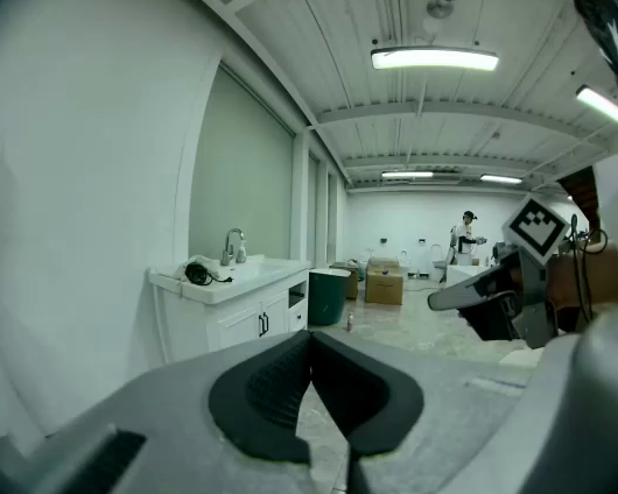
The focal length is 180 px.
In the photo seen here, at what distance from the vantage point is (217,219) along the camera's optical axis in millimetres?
1310

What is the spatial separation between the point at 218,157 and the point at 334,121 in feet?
6.129

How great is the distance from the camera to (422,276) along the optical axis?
421.3 cm

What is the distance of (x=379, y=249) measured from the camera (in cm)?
465.8

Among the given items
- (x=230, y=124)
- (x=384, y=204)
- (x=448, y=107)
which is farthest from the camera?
(x=384, y=204)

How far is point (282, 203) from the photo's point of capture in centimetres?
220.9

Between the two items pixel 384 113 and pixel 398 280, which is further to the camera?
pixel 398 280

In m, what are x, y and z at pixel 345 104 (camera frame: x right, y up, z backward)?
(0.524, 2.054, -2.093)

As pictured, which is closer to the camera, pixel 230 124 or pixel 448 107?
pixel 230 124

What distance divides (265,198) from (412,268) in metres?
4.246

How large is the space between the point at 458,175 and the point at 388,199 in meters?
1.963

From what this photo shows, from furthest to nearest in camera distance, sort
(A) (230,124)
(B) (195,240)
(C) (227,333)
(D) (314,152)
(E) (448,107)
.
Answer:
(D) (314,152)
(E) (448,107)
(A) (230,124)
(B) (195,240)
(C) (227,333)

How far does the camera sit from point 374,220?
4693mm

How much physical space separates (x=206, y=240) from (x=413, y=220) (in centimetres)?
480.3

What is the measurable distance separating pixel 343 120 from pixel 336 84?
21.23 inches

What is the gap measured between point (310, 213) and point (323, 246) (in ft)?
2.157

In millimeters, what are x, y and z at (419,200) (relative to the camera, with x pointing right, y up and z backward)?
(3005, 1261, -4272)

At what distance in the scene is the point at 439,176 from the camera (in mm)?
3762

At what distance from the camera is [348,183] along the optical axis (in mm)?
4783

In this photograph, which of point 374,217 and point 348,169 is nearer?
point 348,169

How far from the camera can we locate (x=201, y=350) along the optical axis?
1.946ft

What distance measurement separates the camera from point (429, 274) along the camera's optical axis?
4135 mm

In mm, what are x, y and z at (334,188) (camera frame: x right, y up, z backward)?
(576, 1359, -3915)
